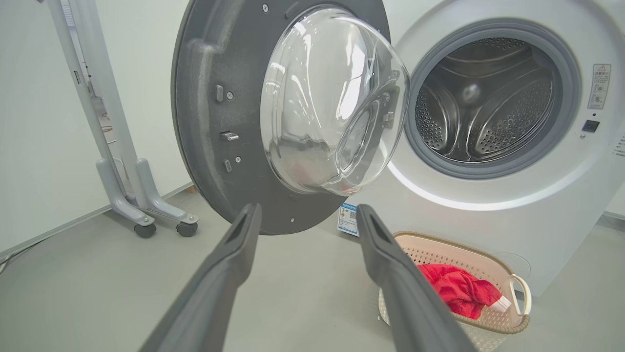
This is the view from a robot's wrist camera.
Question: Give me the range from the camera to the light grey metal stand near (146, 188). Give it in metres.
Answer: 0.718 m

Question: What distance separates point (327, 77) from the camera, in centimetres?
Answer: 27.9 cm

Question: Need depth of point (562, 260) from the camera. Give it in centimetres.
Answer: 49.7 cm

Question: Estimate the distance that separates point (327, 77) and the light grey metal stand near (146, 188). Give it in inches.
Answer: 27.8 in

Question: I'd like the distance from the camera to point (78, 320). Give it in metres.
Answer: 0.474 m

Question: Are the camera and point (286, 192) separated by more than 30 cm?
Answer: Yes

